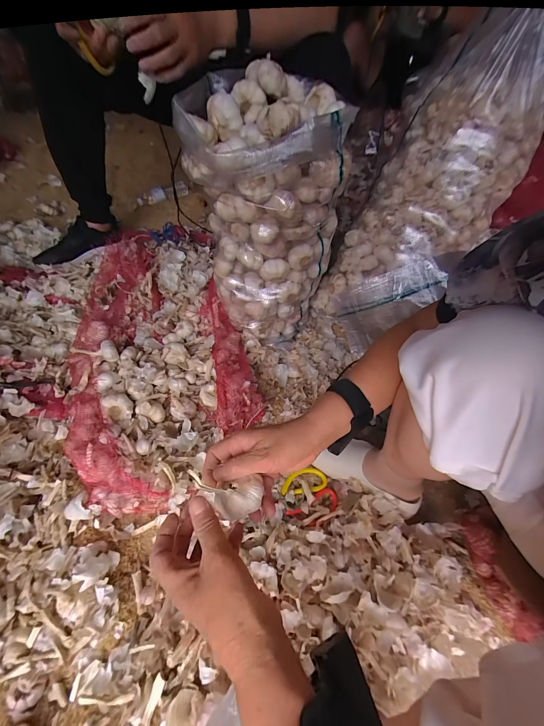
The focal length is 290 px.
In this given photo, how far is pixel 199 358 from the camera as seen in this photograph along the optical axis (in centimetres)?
70.5

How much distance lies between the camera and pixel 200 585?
23.1cm

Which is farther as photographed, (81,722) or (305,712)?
(81,722)

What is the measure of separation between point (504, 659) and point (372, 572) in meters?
0.342

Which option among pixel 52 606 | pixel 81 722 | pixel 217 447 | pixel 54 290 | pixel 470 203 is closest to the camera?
pixel 217 447

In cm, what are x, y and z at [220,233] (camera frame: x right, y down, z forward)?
(-11.4, -28.6, 63.1)

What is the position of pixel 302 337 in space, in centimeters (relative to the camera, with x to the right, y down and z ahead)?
(8.6, -7.2, 81.3)

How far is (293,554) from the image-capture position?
1.617 feet

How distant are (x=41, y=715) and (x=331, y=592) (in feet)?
1.422

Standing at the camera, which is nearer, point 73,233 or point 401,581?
point 401,581

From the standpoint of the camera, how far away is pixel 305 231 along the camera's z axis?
1.872 feet

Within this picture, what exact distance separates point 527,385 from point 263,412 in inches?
19.33

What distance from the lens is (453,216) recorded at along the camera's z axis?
0.667m

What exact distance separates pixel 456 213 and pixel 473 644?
2.740 feet

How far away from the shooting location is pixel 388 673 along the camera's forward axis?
0.420 metres

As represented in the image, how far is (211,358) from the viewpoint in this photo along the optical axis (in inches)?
27.33

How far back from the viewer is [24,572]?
18.10 inches

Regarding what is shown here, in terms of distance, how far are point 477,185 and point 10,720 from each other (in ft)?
4.009

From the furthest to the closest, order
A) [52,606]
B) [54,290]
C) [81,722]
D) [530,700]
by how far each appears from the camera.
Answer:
[54,290] > [52,606] > [81,722] > [530,700]

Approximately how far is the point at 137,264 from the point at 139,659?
0.886 m

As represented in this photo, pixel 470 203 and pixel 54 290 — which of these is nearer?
pixel 470 203

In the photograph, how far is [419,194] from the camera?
68.1 cm

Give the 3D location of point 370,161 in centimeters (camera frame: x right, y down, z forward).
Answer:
(56.4, -115.9, 165.0)
